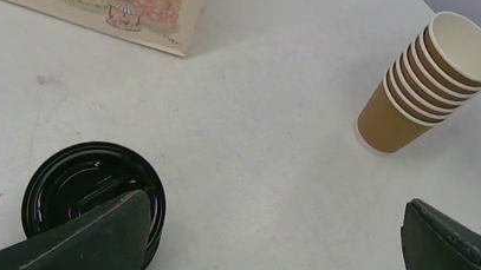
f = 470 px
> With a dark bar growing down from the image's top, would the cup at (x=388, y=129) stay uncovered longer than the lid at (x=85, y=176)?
no
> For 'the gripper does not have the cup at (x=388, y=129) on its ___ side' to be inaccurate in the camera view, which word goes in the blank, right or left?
right
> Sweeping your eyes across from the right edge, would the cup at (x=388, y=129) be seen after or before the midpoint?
before
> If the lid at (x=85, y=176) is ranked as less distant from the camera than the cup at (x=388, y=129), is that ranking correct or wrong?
correct
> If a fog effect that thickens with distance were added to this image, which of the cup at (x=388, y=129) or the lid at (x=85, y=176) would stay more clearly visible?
the lid
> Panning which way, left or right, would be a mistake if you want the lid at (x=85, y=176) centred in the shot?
right
